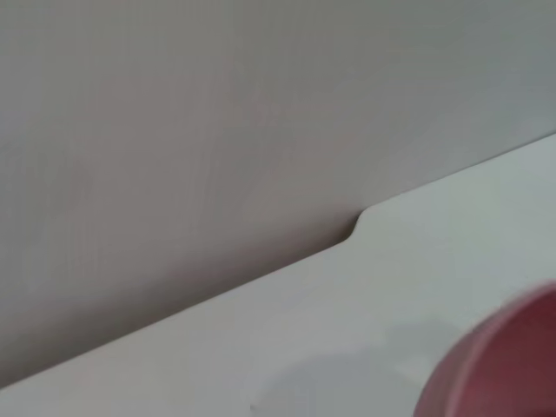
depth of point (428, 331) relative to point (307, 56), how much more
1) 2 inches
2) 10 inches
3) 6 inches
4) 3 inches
4)
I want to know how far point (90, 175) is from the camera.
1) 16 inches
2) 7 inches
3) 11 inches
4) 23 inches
3)
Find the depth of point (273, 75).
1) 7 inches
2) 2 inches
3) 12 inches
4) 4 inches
3)
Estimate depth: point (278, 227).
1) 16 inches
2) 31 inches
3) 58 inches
1)
